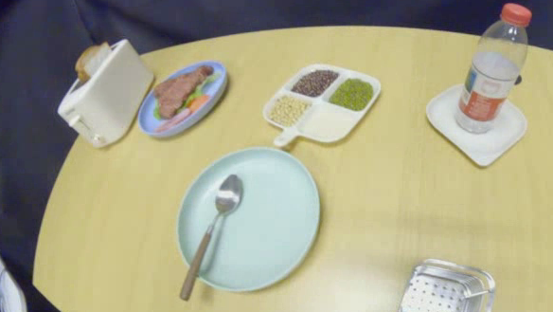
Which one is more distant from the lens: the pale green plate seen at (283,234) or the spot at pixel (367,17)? the spot at pixel (367,17)
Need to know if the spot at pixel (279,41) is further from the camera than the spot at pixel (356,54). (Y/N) Y
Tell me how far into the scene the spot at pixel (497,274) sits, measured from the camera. 25.6 cm
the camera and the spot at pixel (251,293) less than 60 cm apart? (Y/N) Y
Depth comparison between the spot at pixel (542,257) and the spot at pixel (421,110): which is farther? the spot at pixel (421,110)
